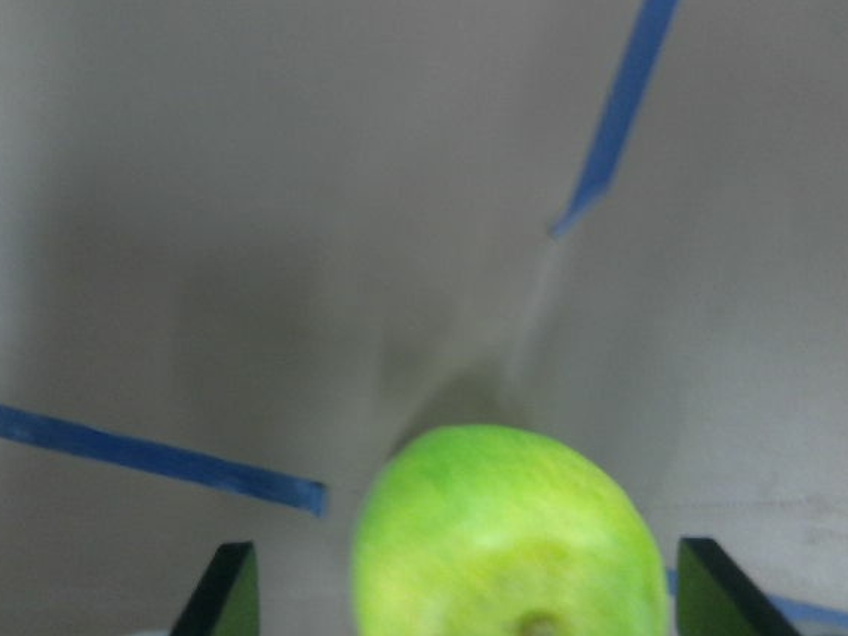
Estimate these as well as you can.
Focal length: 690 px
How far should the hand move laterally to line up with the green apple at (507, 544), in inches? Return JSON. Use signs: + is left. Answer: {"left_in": -0.4}
